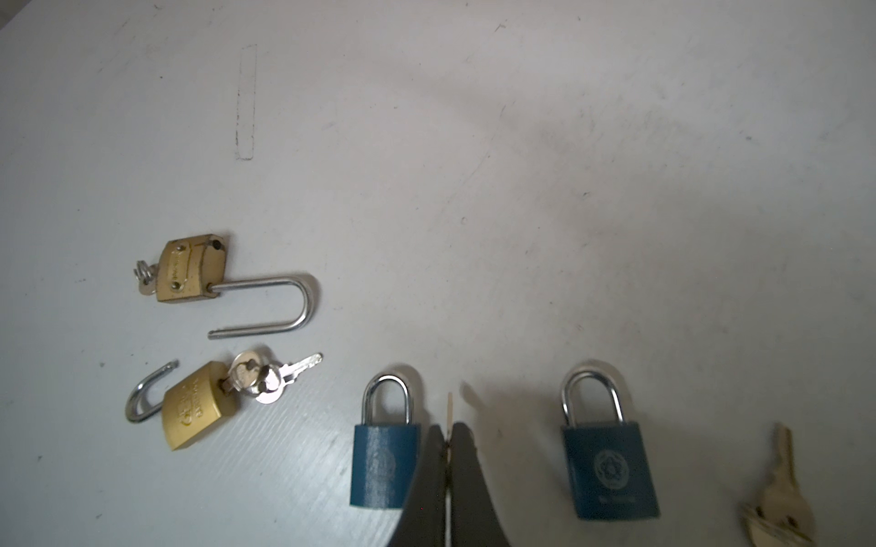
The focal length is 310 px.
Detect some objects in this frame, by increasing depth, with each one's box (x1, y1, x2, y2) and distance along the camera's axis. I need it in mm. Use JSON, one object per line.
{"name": "blue padlock", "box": [561, 366, 660, 521], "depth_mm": 95}
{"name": "brass padlock", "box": [125, 351, 322, 450], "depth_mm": 127}
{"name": "silver key", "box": [256, 353, 323, 404], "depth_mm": 134}
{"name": "brass padlock", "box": [134, 234, 313, 339], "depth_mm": 148}

